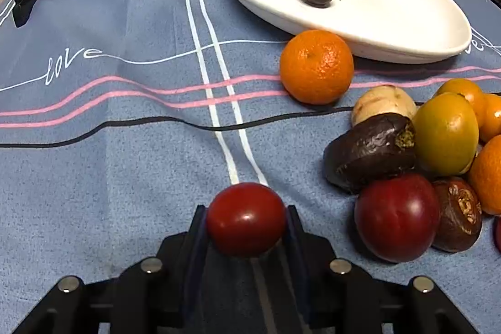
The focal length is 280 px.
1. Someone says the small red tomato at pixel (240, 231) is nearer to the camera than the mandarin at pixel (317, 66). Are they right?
Yes
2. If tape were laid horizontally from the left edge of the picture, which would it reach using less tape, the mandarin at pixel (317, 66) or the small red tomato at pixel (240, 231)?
The small red tomato
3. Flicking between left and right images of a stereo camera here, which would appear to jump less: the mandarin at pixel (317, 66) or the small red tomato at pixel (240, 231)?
The mandarin
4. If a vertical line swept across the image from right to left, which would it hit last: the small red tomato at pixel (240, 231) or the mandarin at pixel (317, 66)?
The small red tomato
